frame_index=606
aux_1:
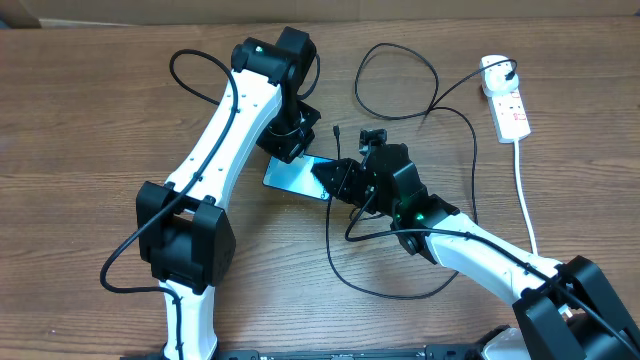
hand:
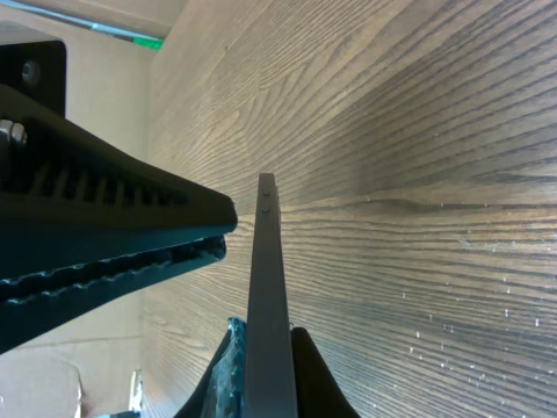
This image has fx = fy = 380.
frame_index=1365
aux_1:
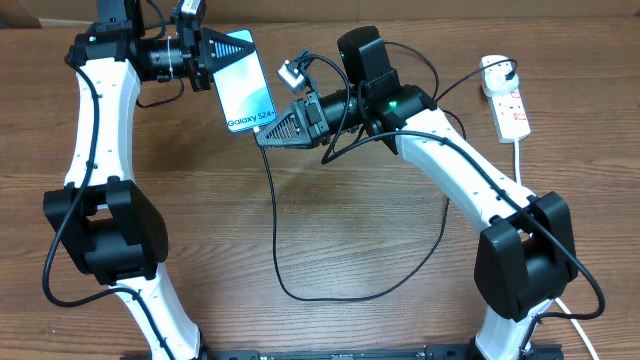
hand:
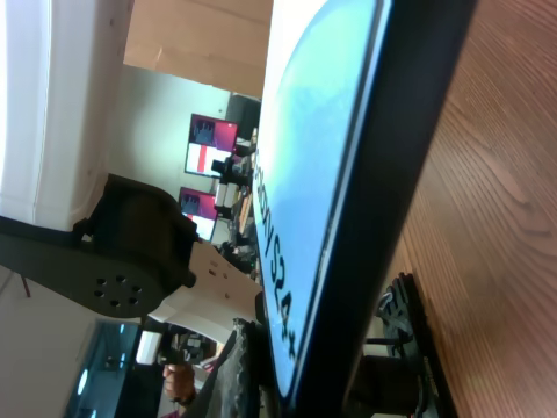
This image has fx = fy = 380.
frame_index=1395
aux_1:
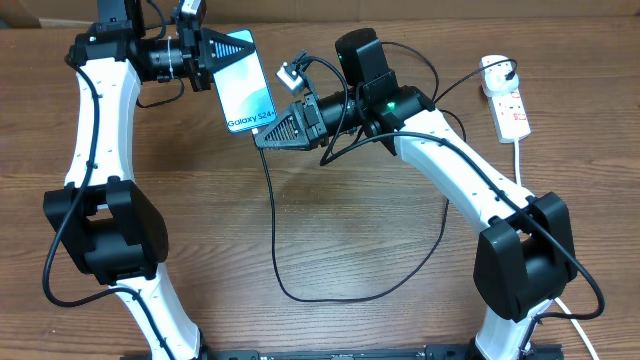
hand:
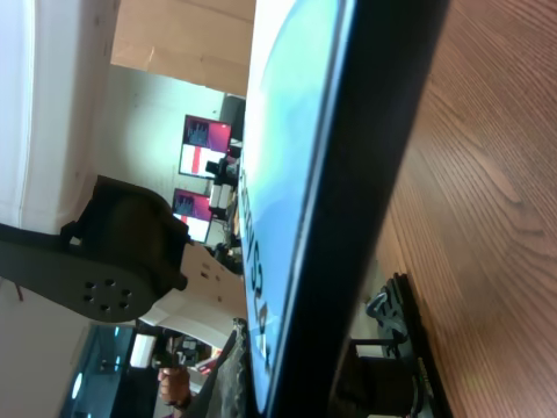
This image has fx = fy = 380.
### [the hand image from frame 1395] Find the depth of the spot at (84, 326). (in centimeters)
386.5 cm.

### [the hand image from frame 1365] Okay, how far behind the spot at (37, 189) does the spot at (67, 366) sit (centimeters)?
350.6 cm.

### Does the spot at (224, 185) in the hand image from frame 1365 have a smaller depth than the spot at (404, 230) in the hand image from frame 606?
No.

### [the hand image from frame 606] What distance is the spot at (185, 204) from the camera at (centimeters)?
10.9 cm.

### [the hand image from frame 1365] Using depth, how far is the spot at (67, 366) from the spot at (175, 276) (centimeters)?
427.9 cm.

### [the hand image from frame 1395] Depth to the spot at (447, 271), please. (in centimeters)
45.8 cm.

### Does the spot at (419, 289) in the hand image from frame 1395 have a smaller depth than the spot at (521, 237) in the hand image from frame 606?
No.

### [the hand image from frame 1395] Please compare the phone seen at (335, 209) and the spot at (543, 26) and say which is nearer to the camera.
The phone seen at (335, 209).

